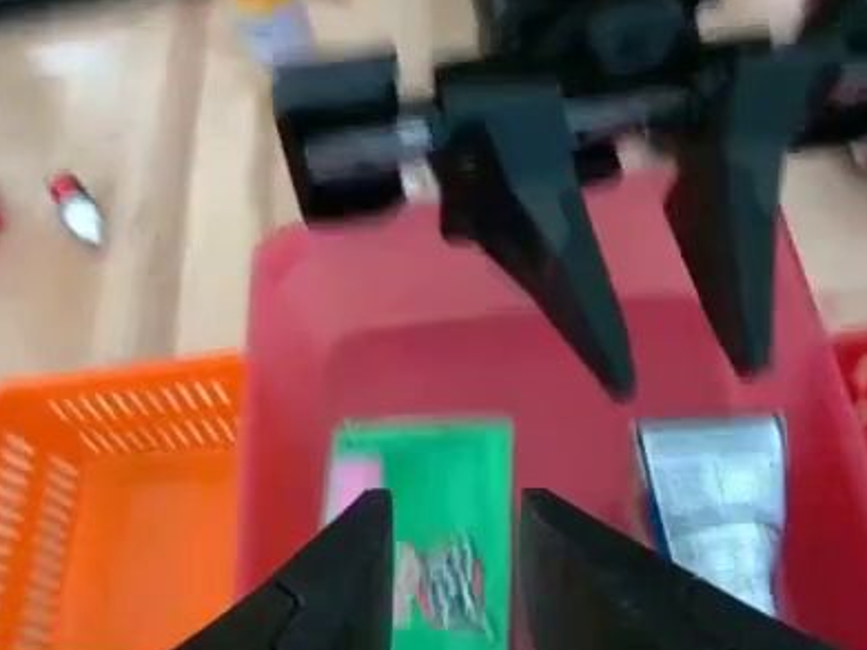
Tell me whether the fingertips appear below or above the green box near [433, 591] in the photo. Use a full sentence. The fingertips appear above the green box near [433, 591] in the photo.
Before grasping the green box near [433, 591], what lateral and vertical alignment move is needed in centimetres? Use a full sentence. The end effector points straight at the green box near [433, 591] after shifting 0.0 centimetres to the left and 3.1 centimetres down.
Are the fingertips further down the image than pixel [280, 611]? No.
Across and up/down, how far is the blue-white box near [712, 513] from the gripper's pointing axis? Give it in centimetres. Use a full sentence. Move the gripper 7.2 centimetres to the right and 3.4 centimetres down.
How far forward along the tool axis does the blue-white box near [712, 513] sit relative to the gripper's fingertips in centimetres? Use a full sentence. Depth-wise, along the approach, the blue-white box near [712, 513] lies in front of the fingers by 6.0 centimetres.
